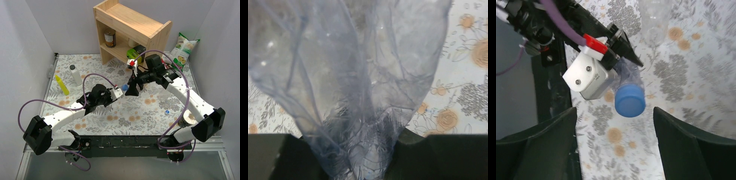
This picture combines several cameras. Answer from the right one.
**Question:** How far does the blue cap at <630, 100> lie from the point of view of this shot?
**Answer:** 14.4 centimetres

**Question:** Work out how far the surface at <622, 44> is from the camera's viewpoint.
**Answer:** 19.2 centimetres

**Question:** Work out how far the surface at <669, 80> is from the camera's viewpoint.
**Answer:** 38.9 centimetres

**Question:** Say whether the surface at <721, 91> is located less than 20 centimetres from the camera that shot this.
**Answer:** no

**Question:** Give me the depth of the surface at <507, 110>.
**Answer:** 49.6 centimetres

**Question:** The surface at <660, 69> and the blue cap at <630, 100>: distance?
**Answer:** 28.5 centimetres

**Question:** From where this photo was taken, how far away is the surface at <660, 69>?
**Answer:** 40.0 centimetres

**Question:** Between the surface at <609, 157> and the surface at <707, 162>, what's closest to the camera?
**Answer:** the surface at <707, 162>

